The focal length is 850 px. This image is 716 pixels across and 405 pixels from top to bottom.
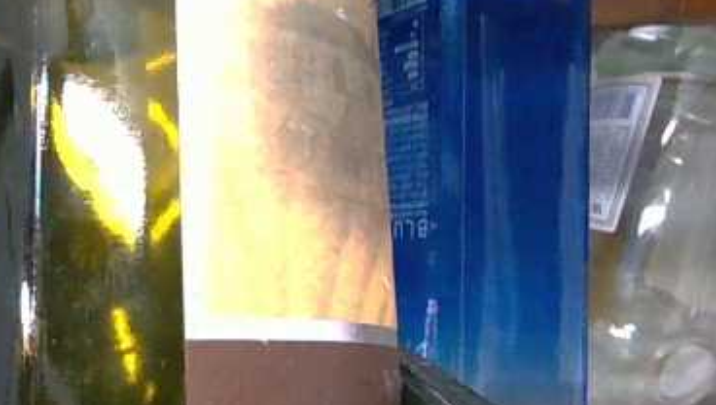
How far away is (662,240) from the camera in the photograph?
0.400 metres

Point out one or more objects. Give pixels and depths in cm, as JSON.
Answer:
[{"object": "bottle", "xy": [34, 184], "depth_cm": 10.0}]

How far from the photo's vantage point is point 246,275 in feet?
0.344

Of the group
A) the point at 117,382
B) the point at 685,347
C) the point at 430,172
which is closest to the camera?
the point at 117,382

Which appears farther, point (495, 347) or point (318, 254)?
point (495, 347)

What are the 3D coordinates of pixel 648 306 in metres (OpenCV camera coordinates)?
(0.126, 0.047, 0.402)

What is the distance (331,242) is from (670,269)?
1.042ft

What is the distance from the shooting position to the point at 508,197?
9.83 inches

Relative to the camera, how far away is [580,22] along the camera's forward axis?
0.889ft

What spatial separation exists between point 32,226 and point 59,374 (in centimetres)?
1.9

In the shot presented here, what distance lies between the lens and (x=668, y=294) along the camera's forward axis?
15.72 inches

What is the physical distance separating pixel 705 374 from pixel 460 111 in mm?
220

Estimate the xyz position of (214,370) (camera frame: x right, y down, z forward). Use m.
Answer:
(-0.017, 0.020, 0.100)

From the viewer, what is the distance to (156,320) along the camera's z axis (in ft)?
0.324

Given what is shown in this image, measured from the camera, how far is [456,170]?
24.2cm

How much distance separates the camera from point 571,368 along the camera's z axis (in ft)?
0.863

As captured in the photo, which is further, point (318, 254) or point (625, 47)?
point (625, 47)

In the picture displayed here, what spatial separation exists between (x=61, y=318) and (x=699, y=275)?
13.86 inches
